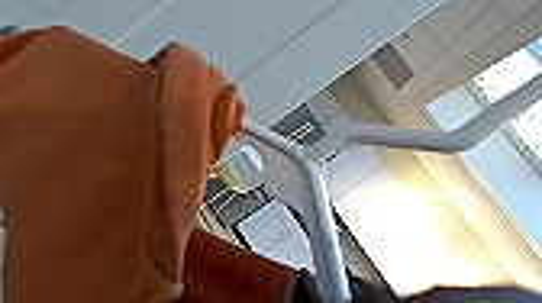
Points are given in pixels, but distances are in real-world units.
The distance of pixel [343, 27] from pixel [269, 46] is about 13.2 cm.
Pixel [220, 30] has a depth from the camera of 49.2 cm.
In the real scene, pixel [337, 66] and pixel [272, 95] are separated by 12.3 cm, point to point.
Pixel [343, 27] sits 49.6 cm from the camera.
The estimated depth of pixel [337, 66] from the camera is 50.3 cm.
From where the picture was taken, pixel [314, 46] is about 50.0 cm away.
